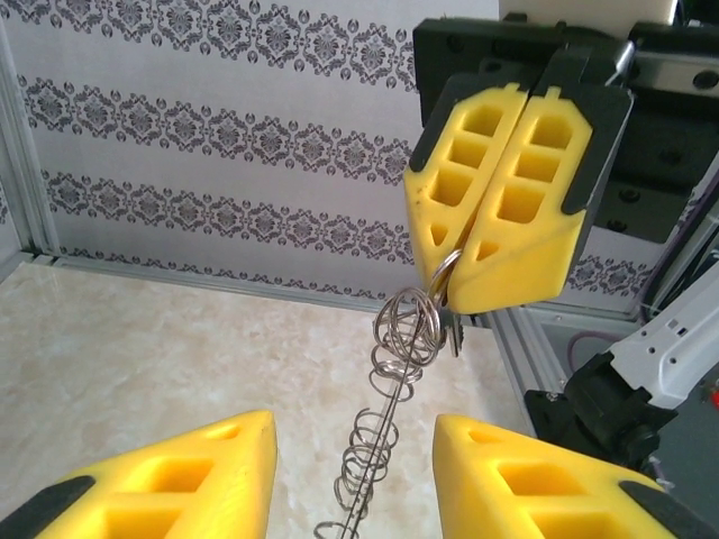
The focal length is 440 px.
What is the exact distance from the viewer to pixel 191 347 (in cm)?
55.7

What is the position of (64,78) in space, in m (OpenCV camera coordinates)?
(-0.376, -0.256, 0.572)

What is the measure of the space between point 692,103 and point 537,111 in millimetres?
52

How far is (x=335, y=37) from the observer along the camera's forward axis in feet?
1.775

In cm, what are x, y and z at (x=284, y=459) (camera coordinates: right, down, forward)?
(-7.0, 19.4, 45.8)

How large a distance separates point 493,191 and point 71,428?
1.612 feet

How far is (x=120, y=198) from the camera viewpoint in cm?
67.1

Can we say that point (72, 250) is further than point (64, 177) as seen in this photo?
Yes

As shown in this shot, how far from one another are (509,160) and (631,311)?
0.808 meters

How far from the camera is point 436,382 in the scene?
1.904 feet

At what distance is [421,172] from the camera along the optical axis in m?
0.131

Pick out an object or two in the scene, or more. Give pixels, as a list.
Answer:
- keyring [409,328]

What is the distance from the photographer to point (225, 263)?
0.739 meters

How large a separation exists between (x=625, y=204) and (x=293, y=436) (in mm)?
414

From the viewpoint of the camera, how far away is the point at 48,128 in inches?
24.04

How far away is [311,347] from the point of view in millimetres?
593

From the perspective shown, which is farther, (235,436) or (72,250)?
(72,250)

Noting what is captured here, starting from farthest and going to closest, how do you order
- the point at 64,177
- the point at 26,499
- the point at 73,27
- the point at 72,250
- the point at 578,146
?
the point at 72,250
the point at 64,177
the point at 73,27
the point at 26,499
the point at 578,146
